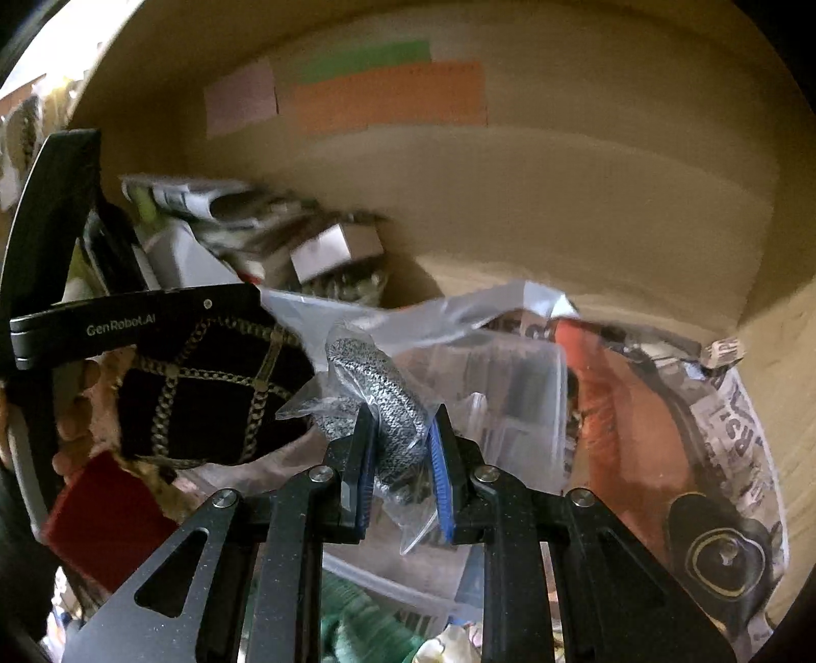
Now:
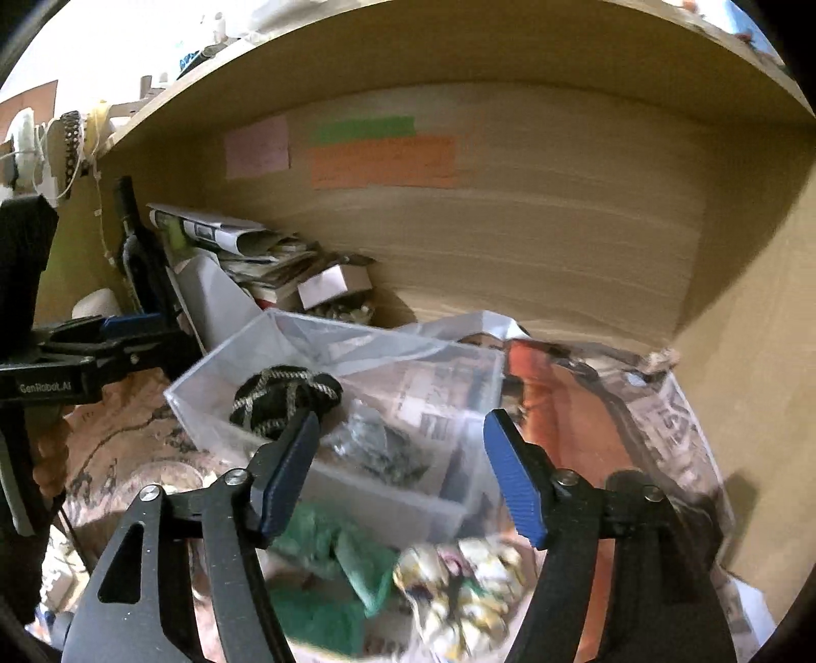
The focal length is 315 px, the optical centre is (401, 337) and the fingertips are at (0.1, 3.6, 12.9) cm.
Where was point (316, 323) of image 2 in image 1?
[311, 303]
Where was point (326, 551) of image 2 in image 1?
[323, 646]
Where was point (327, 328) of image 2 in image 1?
[325, 308]
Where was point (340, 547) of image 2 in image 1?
[340, 641]
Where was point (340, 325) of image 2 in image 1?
[341, 305]
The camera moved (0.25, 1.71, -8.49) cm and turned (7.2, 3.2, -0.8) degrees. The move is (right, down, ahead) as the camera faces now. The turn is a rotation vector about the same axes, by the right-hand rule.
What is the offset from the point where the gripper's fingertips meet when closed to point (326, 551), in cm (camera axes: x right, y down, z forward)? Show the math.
Same point in image 1: (323, 646)
Lens distortion: too large to triangulate
Depth: about 14.6 cm
Right of the camera: about -4.3 cm
Down from the camera: about 12.3 cm
From the fingertips = (right, down, depth) - fingertips = (-4.3, 12.3, 14.6) - (0.1, 3.6, 12.9) = (-4.4, 8.7, 1.7) cm
Between the fingers? no
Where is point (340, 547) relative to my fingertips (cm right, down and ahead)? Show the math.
Same point in image 1: (340, 641)
Lens distortion: too large to triangulate
Depth: about 15.1 cm
Right of the camera: about -3.5 cm
Down from the camera: about 12.3 cm
From the fingertips = (right, down, depth) - fingertips = (-3.5, 12.3, 15.1) - (0.1, 3.6, 12.9) = (-3.6, 8.7, 2.2) cm
Between the fingers? no
